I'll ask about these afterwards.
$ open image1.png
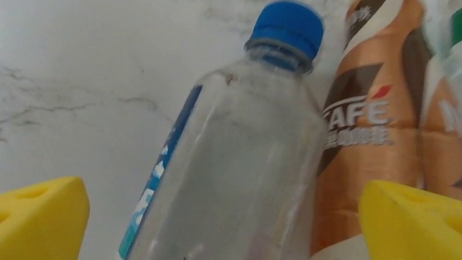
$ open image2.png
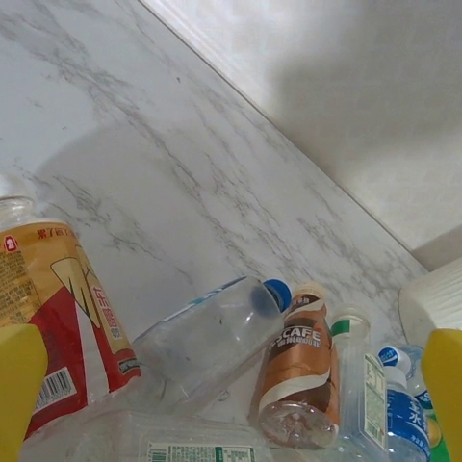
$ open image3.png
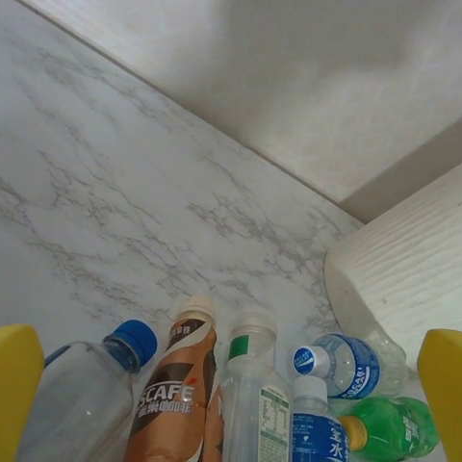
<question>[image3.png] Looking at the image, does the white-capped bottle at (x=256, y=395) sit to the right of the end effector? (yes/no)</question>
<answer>Yes.</answer>
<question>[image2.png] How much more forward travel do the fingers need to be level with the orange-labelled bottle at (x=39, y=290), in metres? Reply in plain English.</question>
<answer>The orange-labelled bottle at (x=39, y=290): 0.062 metres.</answer>
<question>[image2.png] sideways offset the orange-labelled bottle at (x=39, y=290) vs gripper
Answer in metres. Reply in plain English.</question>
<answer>I'd say 0.087 metres to the left.</answer>
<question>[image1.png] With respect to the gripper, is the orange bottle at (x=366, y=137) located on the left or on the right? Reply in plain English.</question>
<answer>Right!</answer>
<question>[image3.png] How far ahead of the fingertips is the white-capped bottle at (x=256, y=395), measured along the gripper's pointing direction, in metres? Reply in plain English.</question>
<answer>I'd say 0.106 metres.</answer>
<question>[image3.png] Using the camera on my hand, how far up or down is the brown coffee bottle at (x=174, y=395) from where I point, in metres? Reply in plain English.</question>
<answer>Offset is 0.130 metres down.</answer>
